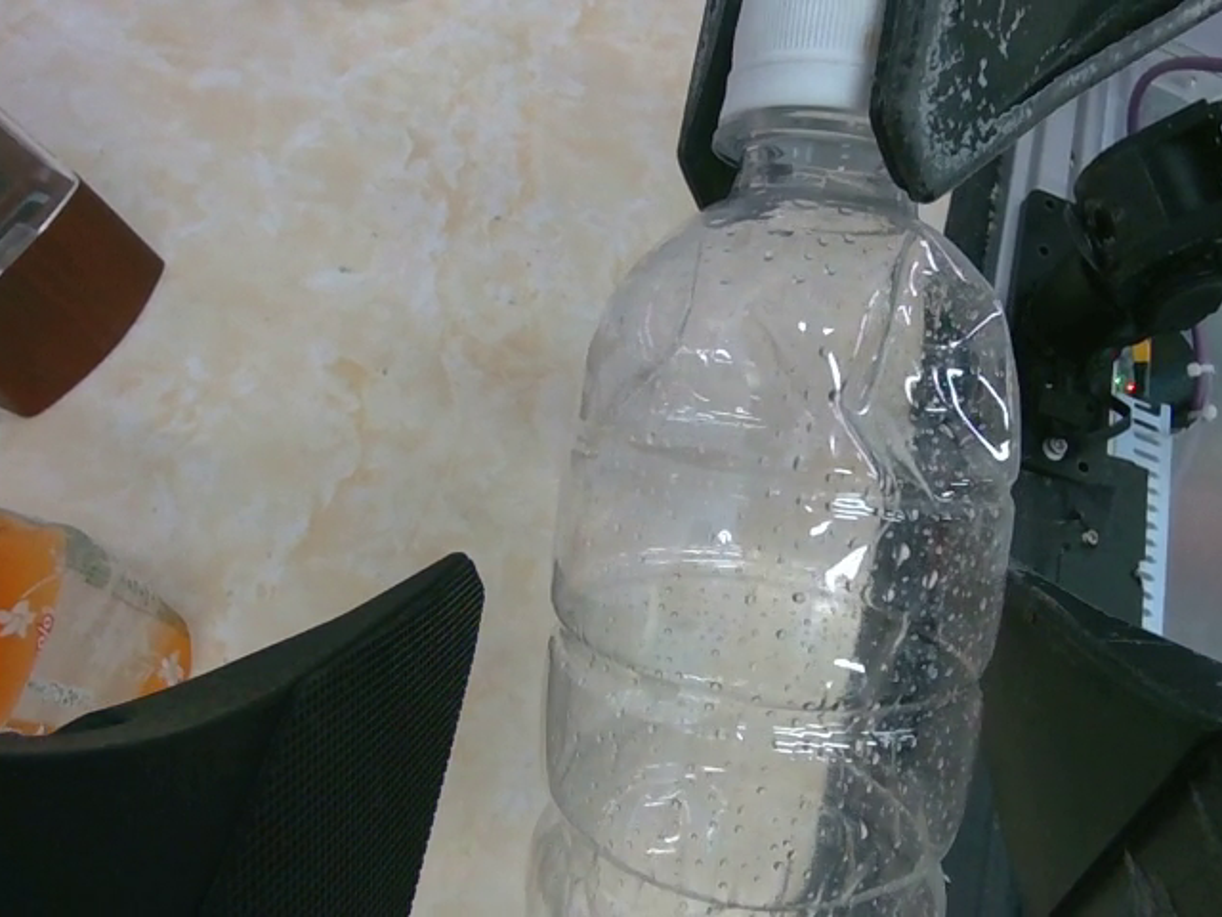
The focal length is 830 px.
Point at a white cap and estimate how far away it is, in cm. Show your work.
Position in the image: (802, 39)
Edges: (734, 61), (873, 61)
Span in the image = 873 - 734 = 139 px
Physical span: about 1.7 cm
Distance from the camera = focal length * physical span / span in the image = 830 * 1.7 / 139 = 10.2 cm
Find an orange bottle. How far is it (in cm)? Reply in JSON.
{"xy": [39, 639], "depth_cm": 22.1}
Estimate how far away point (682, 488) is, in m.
0.090
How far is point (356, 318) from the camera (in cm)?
40.5
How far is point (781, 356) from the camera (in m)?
0.089
